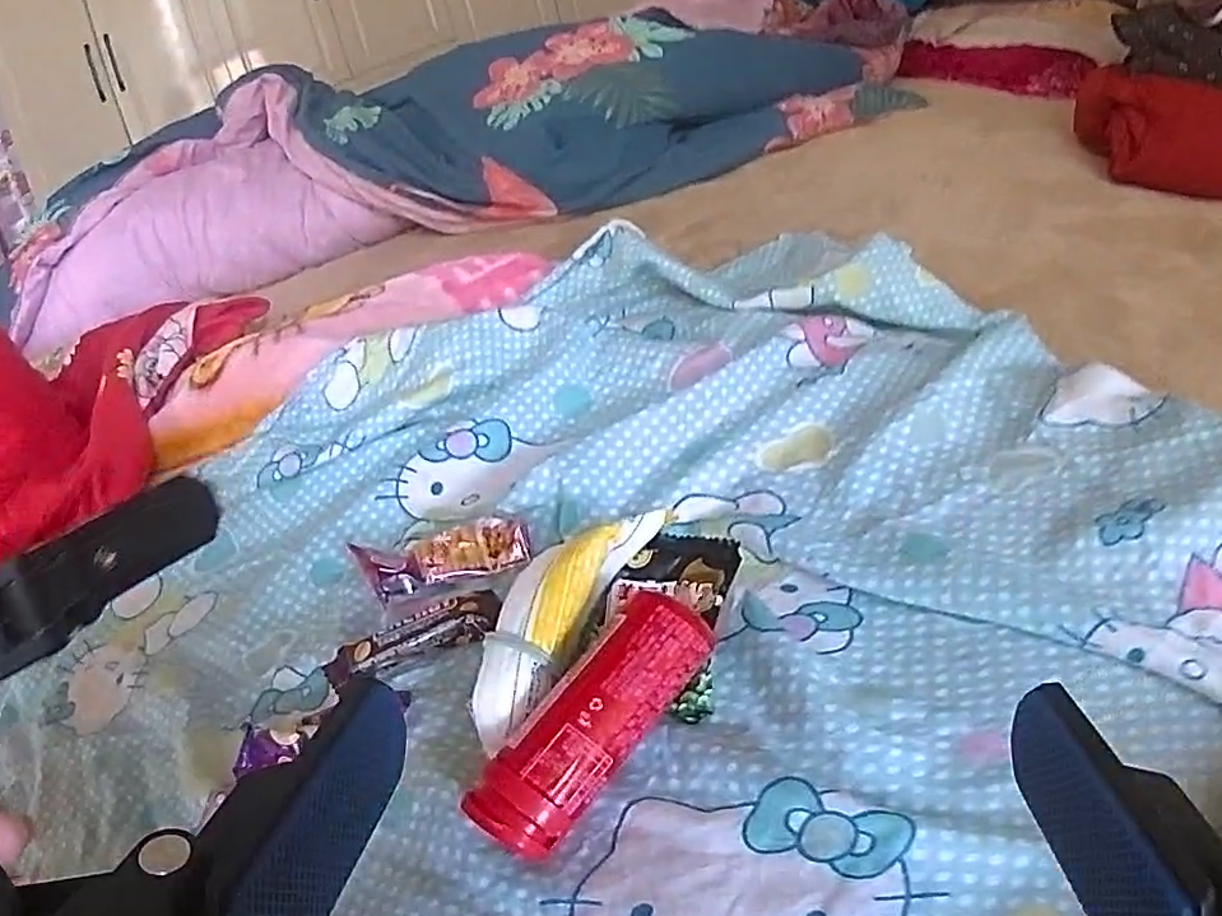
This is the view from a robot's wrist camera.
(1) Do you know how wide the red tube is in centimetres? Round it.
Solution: 3 cm
